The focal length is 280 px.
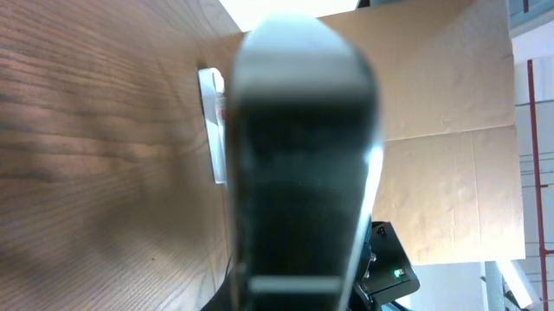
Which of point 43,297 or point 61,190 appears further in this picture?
point 61,190

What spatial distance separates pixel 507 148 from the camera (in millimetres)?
832

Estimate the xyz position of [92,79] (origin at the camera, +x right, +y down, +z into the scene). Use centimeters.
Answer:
(-16.4, -6.7, 24.4)

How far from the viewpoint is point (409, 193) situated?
0.895m

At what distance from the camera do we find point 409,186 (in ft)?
2.922

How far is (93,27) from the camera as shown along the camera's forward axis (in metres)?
0.252

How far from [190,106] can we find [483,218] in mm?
928

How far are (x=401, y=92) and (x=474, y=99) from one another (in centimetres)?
21.3

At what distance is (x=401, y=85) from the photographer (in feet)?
2.780

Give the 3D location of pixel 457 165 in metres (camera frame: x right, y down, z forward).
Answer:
(0.549, 0.030, 0.859)

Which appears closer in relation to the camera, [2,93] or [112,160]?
[2,93]

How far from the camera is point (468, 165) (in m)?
0.854

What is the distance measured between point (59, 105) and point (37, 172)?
5.4cm

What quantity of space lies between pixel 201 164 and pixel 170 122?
0.106m

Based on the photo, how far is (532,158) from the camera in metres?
2.804

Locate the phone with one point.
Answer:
(299, 174)

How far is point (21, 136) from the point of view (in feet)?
0.584
